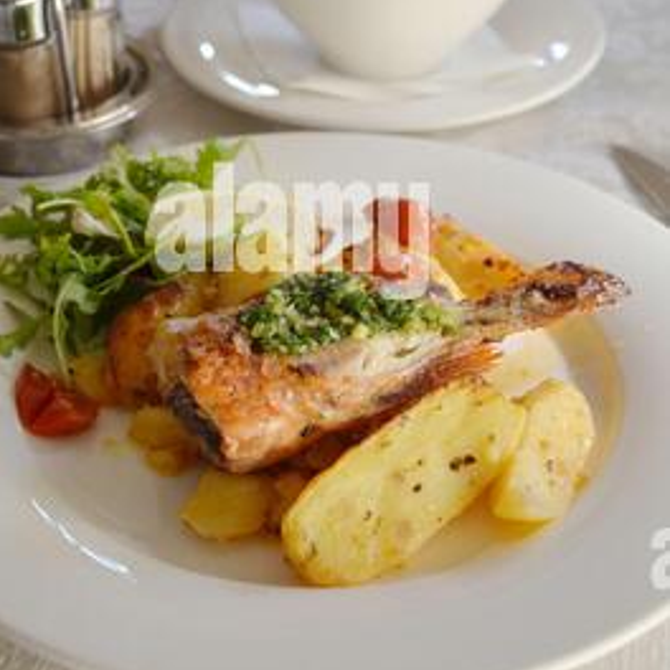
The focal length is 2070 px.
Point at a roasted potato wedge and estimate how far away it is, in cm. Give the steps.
Location: (399, 486)
Edges: (295, 569), (511, 402)
Apparent size = √((511 − 295)² + (569 − 402)²) = 273 px
Real size ≈ 9.0 cm
Depth = focal length × real size / apparent size = 2070 × 9.0 / 273 = 68.2 cm
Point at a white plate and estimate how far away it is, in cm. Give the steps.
Location: (432, 102)
Edges: (168, 57), (595, 62)
Apparent size = √((595 − 168)² + (62 − 57)²) = 427 px
Real size ≈ 19.6 cm
Depth = focal length × real size / apparent size = 2070 × 19.6 / 427 = 95.0 cm
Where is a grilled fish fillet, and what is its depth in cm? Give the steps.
Location: (351, 374)
Edges: (178, 414), (625, 288)
Apparent size = √((625 − 178)² + (414 − 288)²) = 464 px
Real size ≈ 16.0 cm
Depth = focal length × real size / apparent size = 2070 × 16.0 / 464 = 71.4 cm
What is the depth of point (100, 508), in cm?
70.5
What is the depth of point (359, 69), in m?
0.929
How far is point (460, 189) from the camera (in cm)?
84.0
